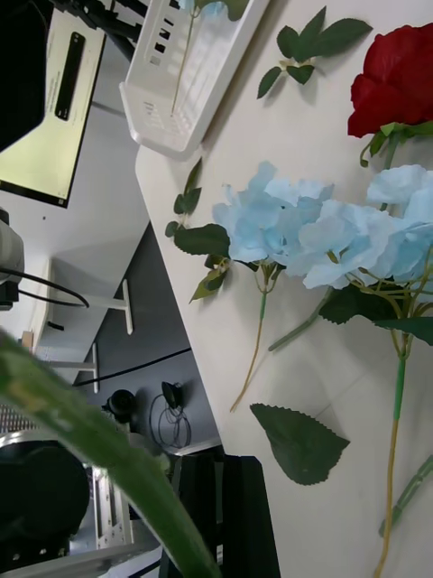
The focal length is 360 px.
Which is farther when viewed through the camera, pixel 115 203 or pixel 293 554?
pixel 115 203

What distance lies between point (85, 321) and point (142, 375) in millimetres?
1277

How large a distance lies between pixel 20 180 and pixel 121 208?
46.64 inches

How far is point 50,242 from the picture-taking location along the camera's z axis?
9.396 ft

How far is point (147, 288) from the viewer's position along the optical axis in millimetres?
2927

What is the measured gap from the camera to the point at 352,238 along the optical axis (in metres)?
0.20

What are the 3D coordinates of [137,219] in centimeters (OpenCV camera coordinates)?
(-62.9, -59.5, 300.5)

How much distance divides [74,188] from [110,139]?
1.501ft

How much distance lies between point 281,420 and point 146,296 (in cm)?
266.8

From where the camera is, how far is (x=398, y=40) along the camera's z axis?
23.8 centimetres

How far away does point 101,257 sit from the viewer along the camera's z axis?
10.395 ft

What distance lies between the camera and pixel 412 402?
0.857ft

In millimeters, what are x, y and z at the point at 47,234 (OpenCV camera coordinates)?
(-1306, -444, 2802)

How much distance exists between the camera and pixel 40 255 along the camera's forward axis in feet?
9.58

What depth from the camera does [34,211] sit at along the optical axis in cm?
262.4

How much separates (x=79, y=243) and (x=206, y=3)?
8.656 feet

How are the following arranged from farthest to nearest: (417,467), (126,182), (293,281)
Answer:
(126,182)
(293,281)
(417,467)

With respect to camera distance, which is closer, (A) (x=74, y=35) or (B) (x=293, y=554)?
(B) (x=293, y=554)

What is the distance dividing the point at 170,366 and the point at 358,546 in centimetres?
212.3

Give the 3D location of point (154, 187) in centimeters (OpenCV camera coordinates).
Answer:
(-13.4, -24.0, 82.8)

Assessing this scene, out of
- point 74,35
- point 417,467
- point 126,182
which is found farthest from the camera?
point 126,182

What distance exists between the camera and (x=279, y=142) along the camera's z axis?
17.52 inches

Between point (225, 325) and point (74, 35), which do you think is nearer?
point (225, 325)
